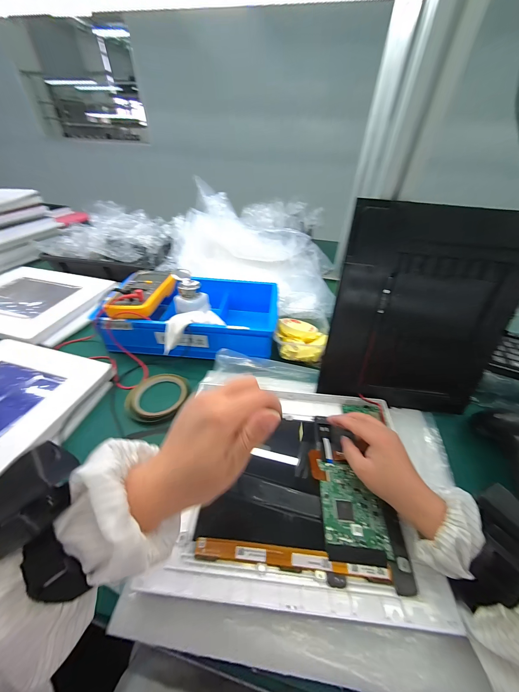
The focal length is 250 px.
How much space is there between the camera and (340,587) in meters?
0.25

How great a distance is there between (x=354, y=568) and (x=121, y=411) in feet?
1.24

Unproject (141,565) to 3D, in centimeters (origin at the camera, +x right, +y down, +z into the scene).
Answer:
(-7.0, 13.1, 14.7)

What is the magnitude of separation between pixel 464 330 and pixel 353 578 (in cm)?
34.8

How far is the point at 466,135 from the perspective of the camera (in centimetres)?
53.6

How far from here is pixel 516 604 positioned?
0.669 ft

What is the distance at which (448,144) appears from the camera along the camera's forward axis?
56.5 cm

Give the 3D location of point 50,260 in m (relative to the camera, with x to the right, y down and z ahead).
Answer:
(-0.613, -0.252, 0.726)

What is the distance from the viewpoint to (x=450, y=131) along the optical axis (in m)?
0.55

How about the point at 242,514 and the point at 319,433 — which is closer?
the point at 319,433

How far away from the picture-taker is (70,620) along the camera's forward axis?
0.17 meters

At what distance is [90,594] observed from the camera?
180mm

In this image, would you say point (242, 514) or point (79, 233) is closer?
point (79, 233)

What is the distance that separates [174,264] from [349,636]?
71.4cm

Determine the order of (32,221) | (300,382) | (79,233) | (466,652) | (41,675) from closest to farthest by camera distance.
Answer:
(41,675), (466,652), (300,382), (79,233), (32,221)

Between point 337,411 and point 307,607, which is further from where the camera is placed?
point 337,411

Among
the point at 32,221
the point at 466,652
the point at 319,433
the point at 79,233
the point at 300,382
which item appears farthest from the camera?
the point at 32,221

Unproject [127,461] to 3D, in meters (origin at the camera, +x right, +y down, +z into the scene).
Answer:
(-0.102, 0.089, 0.190)

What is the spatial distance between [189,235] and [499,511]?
0.81m

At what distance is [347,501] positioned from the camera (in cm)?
29.7

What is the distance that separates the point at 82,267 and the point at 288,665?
0.91 metres

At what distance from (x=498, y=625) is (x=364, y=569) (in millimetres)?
102

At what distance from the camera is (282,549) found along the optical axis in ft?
0.85
